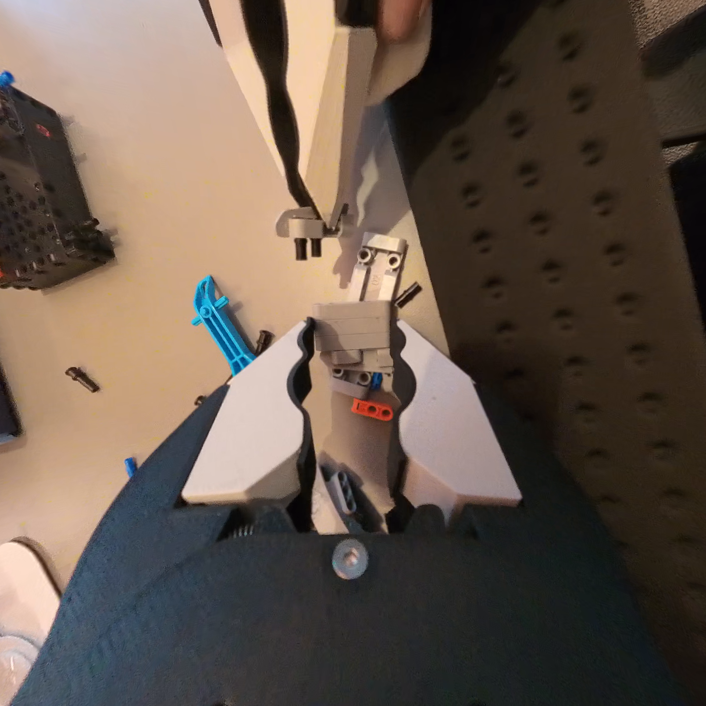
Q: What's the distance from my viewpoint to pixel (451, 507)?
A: 2.5 inches
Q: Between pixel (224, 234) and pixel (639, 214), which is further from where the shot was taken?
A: Pixel (224, 234)
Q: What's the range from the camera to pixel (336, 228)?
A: 5.3 inches
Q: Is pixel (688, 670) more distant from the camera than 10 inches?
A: No
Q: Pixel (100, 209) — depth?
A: 7.9 inches
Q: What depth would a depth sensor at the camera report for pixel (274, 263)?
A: 7.0 inches
